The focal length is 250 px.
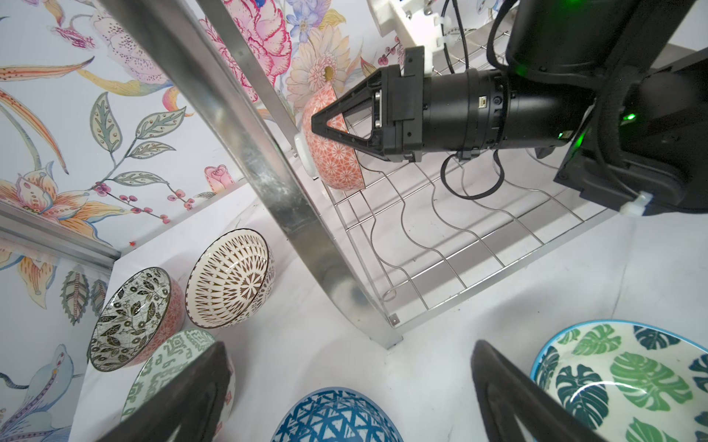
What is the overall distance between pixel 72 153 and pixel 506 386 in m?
0.583

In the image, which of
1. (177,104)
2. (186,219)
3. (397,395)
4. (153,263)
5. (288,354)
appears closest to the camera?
(397,395)

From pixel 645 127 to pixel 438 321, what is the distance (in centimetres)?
20.0

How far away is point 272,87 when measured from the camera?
0.295 m

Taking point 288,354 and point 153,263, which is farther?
point 153,263

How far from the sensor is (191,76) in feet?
0.300

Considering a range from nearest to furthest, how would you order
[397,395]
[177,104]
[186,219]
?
[397,395] < [177,104] < [186,219]

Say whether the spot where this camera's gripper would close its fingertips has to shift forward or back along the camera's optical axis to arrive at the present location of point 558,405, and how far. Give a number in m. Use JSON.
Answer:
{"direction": "back", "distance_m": 0.030}

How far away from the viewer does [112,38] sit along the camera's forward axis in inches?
12.62

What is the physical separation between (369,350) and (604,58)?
0.271m

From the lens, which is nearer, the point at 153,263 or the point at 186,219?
the point at 153,263

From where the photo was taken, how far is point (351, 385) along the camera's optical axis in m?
0.247

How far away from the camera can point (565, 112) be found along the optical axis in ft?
0.539

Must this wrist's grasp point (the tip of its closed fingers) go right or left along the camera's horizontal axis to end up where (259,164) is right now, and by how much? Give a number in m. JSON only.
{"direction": "left", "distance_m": 0.041}

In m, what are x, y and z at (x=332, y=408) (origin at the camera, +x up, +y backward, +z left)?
(-0.153, -0.210, 0.016)

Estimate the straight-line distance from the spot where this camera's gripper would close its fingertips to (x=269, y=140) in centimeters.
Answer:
9.2

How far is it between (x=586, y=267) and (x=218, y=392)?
0.306m

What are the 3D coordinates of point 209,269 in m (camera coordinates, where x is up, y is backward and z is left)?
(-0.067, -0.327, 0.186)

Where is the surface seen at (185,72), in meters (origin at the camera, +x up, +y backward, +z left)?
(0.048, -0.090, 0.060)

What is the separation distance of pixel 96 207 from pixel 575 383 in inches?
27.30

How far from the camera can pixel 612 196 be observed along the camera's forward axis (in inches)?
5.95

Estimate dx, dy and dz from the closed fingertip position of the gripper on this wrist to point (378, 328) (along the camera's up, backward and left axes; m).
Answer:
(-0.033, -0.103, -0.022)

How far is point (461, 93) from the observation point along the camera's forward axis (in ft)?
0.585

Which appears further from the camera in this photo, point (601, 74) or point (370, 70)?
point (370, 70)

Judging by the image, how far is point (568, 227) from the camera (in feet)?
0.838

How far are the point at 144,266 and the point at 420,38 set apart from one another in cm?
53.2

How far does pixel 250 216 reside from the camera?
1.378 feet
